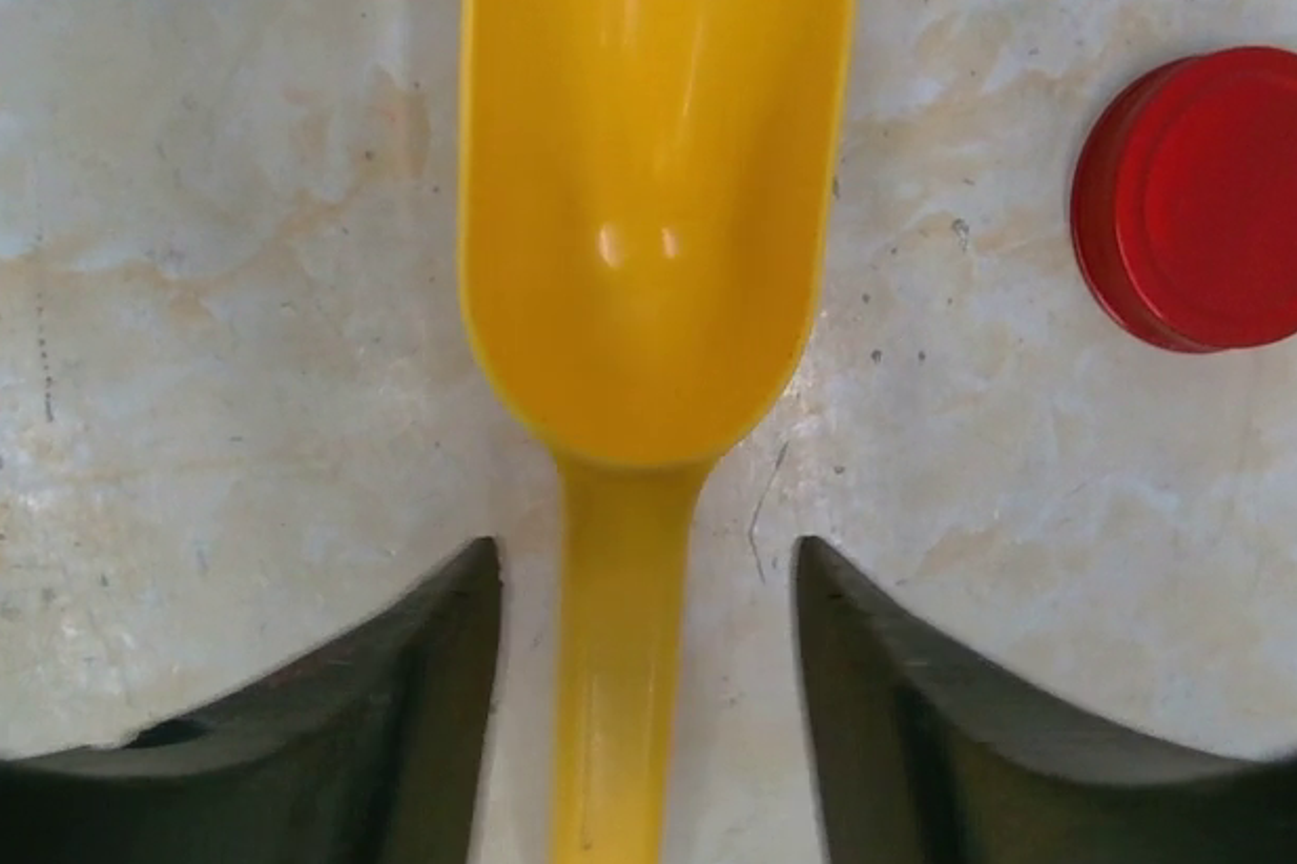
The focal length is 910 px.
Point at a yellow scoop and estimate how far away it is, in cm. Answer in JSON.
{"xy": [652, 24], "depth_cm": 14.3}
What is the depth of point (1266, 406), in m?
0.21
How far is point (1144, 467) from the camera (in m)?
0.21
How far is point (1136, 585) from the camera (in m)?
0.21
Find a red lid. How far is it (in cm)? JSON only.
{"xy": [1228, 169], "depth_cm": 18.7}
